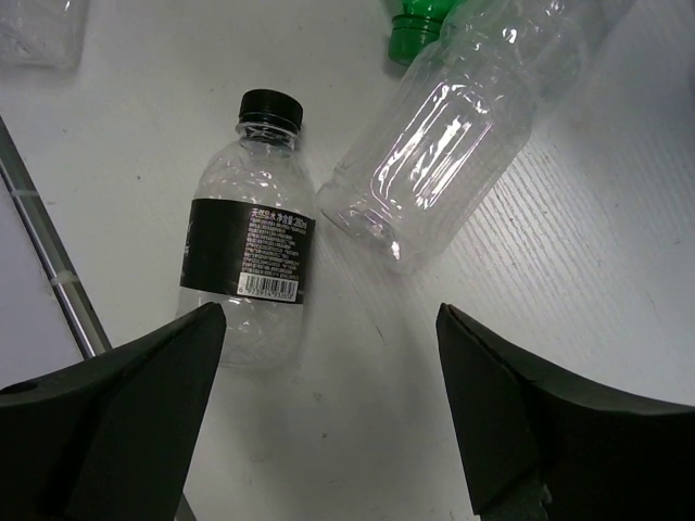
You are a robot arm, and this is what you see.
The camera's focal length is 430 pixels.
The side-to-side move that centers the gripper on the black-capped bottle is 3.6cm to the left.
